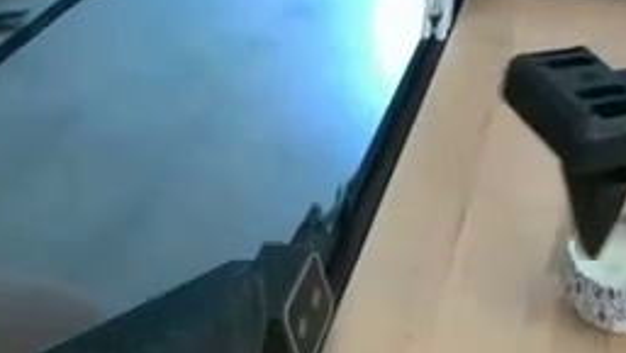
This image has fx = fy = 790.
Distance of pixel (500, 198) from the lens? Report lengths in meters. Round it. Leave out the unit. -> 0.5
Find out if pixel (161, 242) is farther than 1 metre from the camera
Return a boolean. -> true
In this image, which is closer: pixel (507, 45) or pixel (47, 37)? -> pixel (507, 45)
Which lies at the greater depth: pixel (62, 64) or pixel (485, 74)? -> pixel (62, 64)
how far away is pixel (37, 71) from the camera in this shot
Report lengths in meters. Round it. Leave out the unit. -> 2.4
